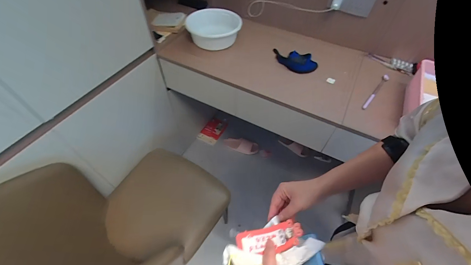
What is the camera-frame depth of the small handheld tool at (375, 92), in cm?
80.4
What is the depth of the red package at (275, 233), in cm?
39.5
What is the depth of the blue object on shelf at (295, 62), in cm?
90.1
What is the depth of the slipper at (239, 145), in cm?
155.6
